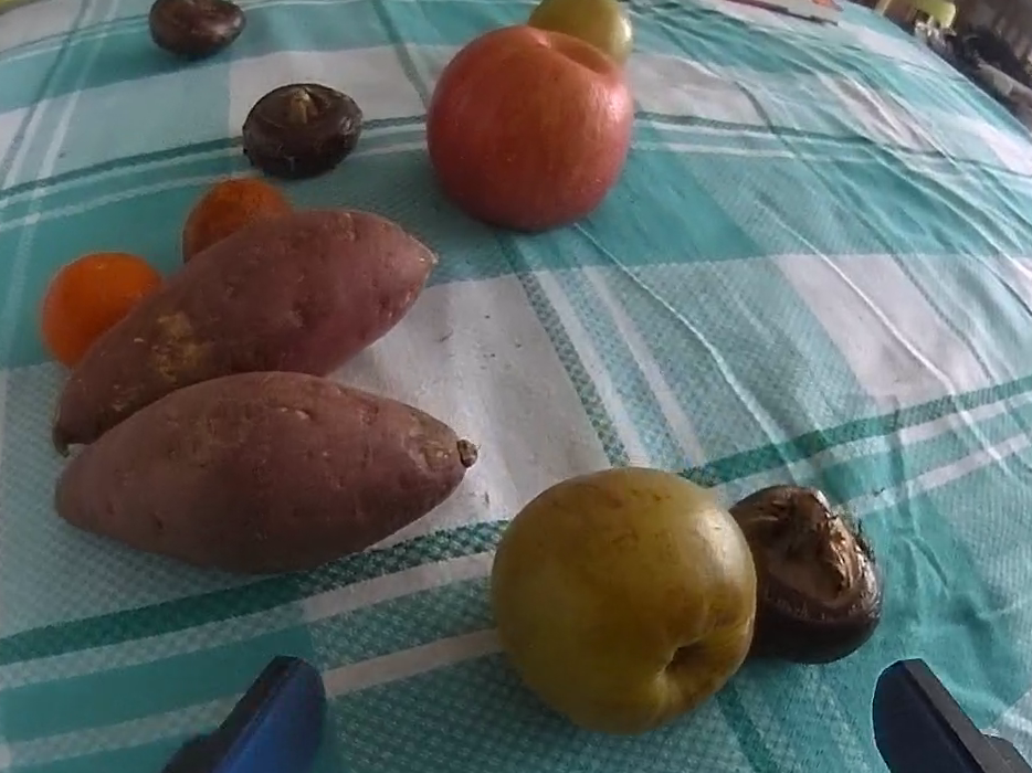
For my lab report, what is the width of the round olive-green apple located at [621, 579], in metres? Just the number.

0.045

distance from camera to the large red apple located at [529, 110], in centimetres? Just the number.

17.1

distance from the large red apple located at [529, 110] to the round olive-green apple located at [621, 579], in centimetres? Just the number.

13.7

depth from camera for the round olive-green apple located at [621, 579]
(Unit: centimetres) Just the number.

10.4

